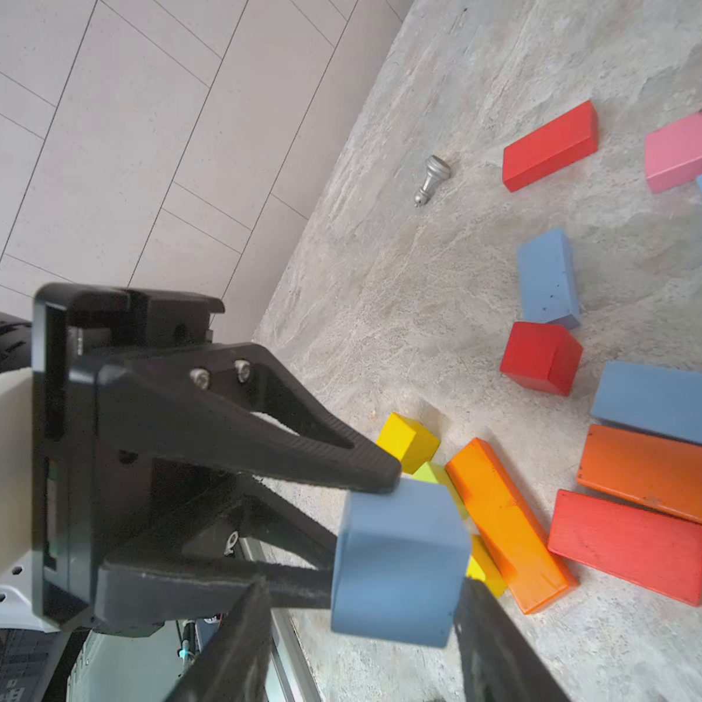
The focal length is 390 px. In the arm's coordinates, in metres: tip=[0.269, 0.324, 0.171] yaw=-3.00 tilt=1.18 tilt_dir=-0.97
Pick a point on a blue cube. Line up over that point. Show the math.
Blue cube: pixel (402, 551)
Spot straight below the gripper: (378, 598)
Gap right in the image ≈ 0.009 m
Gap up in the image ≈ 0.009 m
Image right, in the arm's axes = (cos(yaw), sin(yaw)) = (cos(-3.00), sin(-3.00)) = (-0.990, -0.141)
Image up, in the arm's axes = (-sin(yaw), cos(yaw)) = (0.141, -0.990)
Move = gap right * image right + gap up * image up = 0.009 * (-0.990, -0.141) + 0.009 * (0.141, -0.990) = (-0.008, -0.010) m
Goal = tip + move = (0.269, 0.324) + (-0.008, -0.010) = (0.261, 0.314) m
Length of the move = sqrt((-0.008)^2 + (-0.010)^2) = 0.013 m
Already lined up (within 0.02 m)? 0.013 < 0.02, so yes
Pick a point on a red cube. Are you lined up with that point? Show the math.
Red cube: pixel (543, 349)
Spot straight below the gripper: (378, 598)
Gap right in the image ≈ 0.010 m
Gap up in the image ≈ 0.117 m
Image right, in the arm's axes = (cos(yaw), sin(yaw)) = (cos(-3.00), sin(-3.00)) = (-0.990, -0.141)
Image up, in the arm's axes = (-sin(yaw), cos(yaw)) = (0.141, -0.990)
Move = gap right * image right + gap up * image up = 0.010 * (-0.990, -0.141) + 0.117 * (0.141, -0.990) = (0.007, -0.117) m
Goal = tip + move = (0.269, 0.324) + (0.007, -0.117) = (0.276, 0.207) m
Length of the move = sqrt(0.007^2 + (-0.117)^2) = 0.117 m
Lined up (within 0.02 m)? 0.117 >= 0.02, so no
